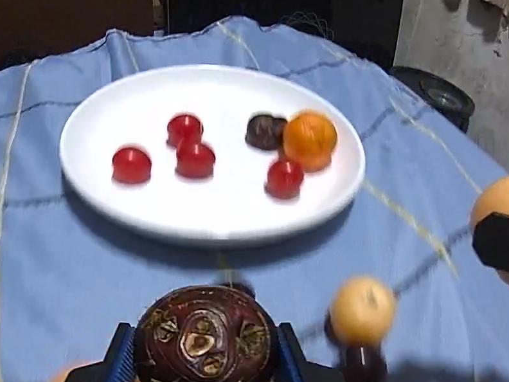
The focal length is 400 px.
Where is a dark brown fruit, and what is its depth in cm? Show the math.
Pixel: (203, 343)
Endpoints: (134, 351), (275, 351)
Apparent span = 275 - 134 = 141 px
Actual span ~ 4.0 cm
Distance = focal length * actual span / apparent span = 400 * 4.0 / 141 = 11.3 cm
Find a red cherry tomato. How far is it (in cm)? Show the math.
Pixel: (285, 177)
Endpoints: (277, 199), (290, 159)
Apparent span = sqrt((290 - 277)**2 + (199 - 159)**2) = 42 px
Actual span ~ 3.2 cm
Distance = focal length * actual span / apparent span = 400 * 3.2 / 42 = 30.5 cm
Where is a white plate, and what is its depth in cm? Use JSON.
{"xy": [228, 209], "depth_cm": 29.9}
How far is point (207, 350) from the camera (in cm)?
10.3
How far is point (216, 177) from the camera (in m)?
0.325
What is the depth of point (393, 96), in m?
0.451
